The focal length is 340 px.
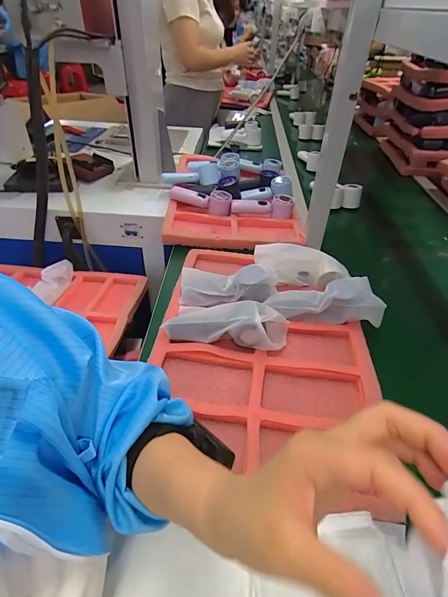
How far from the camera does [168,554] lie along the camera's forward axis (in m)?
0.35

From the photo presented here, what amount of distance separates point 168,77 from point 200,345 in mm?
1383

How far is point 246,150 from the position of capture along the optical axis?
128.3 cm

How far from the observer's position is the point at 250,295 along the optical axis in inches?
23.23

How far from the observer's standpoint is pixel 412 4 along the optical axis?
388 mm

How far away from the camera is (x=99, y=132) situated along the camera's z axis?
4.181 ft

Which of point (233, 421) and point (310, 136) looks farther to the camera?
point (310, 136)

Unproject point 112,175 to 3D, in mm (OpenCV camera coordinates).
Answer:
(-338, -376, 1022)

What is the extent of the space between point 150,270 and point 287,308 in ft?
1.64

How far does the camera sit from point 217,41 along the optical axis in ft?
4.39

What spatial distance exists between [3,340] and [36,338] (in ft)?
0.15

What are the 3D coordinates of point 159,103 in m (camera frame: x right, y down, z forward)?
(-0.179, -0.540, 0.923)

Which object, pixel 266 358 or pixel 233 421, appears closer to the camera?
pixel 233 421

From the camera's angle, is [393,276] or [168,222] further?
[393,276]

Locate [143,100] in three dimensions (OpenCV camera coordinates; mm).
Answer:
(-218, -540, 909)

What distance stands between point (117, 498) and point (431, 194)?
3.792 ft

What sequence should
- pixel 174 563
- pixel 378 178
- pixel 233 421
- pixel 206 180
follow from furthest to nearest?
1. pixel 378 178
2. pixel 206 180
3. pixel 233 421
4. pixel 174 563

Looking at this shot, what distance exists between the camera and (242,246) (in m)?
0.77

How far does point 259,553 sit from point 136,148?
98.8 centimetres

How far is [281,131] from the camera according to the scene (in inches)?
59.78

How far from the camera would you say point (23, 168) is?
0.94 meters

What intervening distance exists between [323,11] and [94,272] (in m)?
0.86

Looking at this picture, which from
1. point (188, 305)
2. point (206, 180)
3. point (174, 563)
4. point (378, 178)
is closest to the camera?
point (174, 563)
